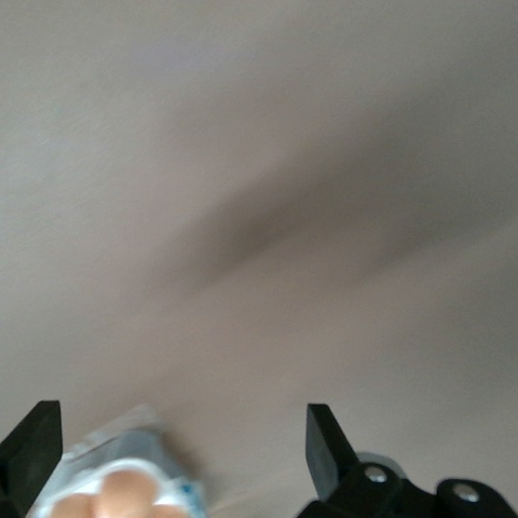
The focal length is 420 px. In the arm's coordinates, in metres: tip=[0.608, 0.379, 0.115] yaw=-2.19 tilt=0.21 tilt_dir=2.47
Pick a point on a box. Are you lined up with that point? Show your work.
Box: at (127, 476)
Spot straight below the gripper: (198, 293)
Offset right in the image ≈ -0.052 m
Offset up in the image ≈ -0.127 m
Image right, in the arm's axes = (cos(yaw), sin(yaw)) = (cos(-2.19), sin(-2.19)) = (-0.580, -0.814)
Image up, in the arm's axes = (-sin(yaw), cos(yaw)) = (0.814, -0.580)
Move = offset right * image right + offset up * image up = -0.052 * (-0.580, -0.814) + (-0.127) * (0.814, -0.580) = (-0.073, 0.116) m
Goal = tip + move = (0.608, 0.379) + (-0.073, 0.116) = (0.535, 0.495) m
Length of the move = sqrt((-0.073)^2 + 0.116^2) = 0.137 m
Lined up (within 0.02 m)? 0.137 >= 0.02, so no
